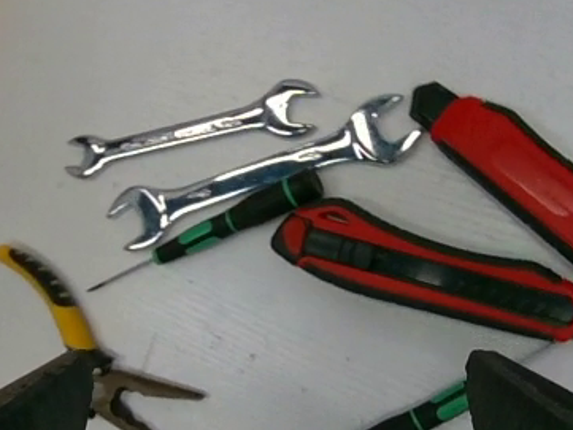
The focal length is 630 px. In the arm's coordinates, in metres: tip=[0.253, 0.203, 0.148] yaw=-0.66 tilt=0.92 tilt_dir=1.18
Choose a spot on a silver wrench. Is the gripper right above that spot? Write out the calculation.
Silver wrench: pixel (267, 113)
Where the gripper would land: (388, 331)
Offset right in the image ≈ -0.059 m
Offset up in the image ≈ 0.110 m
Image right, in the arm's axes = (cos(yaw), sin(yaw)) = (cos(-0.66), sin(-0.66)) = (0.790, -0.613)
Image up, in the arm's axes = (-sin(yaw), cos(yaw)) = (0.613, 0.790)
Move = offset right × image right + offset up × image up = -0.059 × (0.790, -0.613) + 0.110 × (0.613, 0.790) = (0.021, 0.123) m
New position = tip + move = (0.253, 0.203) + (0.021, 0.123) = (0.274, 0.326) m
Length of the move = √(0.021² + 0.123²) = 0.125 m
Lined up (within 0.02 m)? 0.125 ≥ 0.02, so no
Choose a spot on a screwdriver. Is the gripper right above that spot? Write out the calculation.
Screwdriver: pixel (299, 189)
Where the gripper would land: (388, 331)
Offset right in the image ≈ -0.039 m
Offset up in the image ≈ 0.068 m
Image right, in the arm's axes = (cos(yaw), sin(yaw)) = (cos(-0.66), sin(-0.66)) = (0.790, -0.613)
Image up, in the arm's axes = (-sin(yaw), cos(yaw)) = (0.613, 0.790)
Move = offset right × image right + offset up × image up = -0.039 × (0.790, -0.613) + 0.068 × (0.613, 0.790) = (0.011, 0.078) m
New position = tip + move = (0.253, 0.203) + (0.011, 0.078) = (0.264, 0.281) m
Length of the move = √(0.011² + 0.078²) = 0.079 m
Lined up (within 0.02 m)? 0.079 ≥ 0.02, so no
